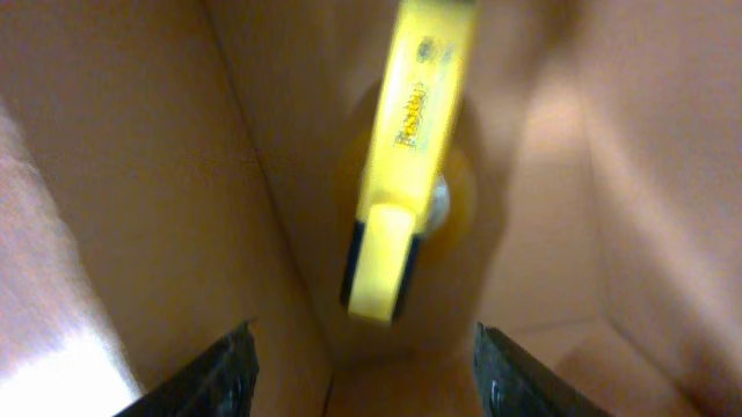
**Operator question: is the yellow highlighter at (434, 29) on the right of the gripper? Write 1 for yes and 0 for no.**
1

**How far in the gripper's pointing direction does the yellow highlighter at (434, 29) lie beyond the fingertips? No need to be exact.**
Something like 5 centimetres.

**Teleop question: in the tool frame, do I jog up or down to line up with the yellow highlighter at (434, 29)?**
Shift up.

